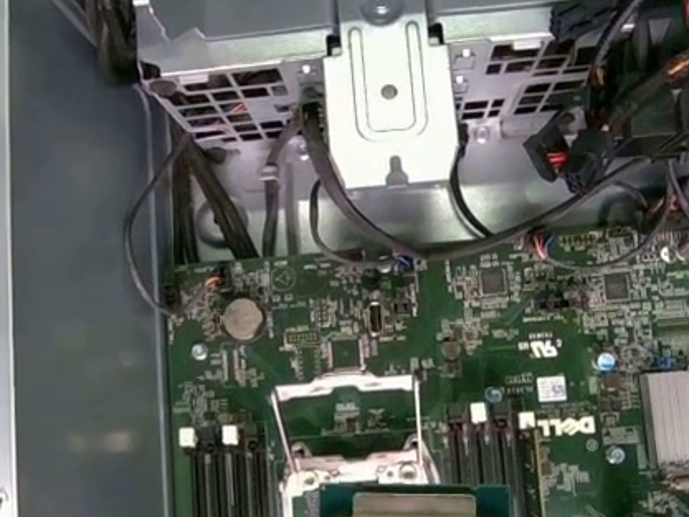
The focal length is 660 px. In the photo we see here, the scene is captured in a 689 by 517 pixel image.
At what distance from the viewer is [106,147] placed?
280 millimetres

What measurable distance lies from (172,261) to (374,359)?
4.58 inches

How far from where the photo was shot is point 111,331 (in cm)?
26.8

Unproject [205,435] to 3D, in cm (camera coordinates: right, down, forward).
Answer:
(-6.4, 8.2, 29.9)

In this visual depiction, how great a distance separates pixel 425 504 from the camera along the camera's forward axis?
14.8 centimetres

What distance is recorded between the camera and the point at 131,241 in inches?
11.46

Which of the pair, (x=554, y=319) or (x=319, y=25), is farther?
(x=554, y=319)

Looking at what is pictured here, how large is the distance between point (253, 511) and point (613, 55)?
253 mm

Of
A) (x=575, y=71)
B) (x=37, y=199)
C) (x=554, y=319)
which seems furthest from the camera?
(x=554, y=319)

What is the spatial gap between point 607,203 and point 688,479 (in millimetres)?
137

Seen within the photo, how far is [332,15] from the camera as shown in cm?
25.6

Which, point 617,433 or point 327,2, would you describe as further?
point 617,433

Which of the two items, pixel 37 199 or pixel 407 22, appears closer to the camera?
pixel 37 199

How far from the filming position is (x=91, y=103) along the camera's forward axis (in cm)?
26.9

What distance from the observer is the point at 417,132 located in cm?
24.6

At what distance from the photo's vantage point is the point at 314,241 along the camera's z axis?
0.340m

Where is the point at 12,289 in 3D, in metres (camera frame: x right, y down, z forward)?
(-0.092, 0.009, 0.180)

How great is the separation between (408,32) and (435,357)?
148 millimetres

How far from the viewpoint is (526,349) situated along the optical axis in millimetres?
311

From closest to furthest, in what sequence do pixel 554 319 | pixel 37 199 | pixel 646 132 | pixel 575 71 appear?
pixel 37 199 < pixel 646 132 < pixel 575 71 < pixel 554 319

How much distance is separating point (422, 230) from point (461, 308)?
0.046 metres

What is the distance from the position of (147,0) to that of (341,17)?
7.1cm

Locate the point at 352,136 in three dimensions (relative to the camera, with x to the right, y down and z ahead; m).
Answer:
(0.003, -0.046, 0.248)
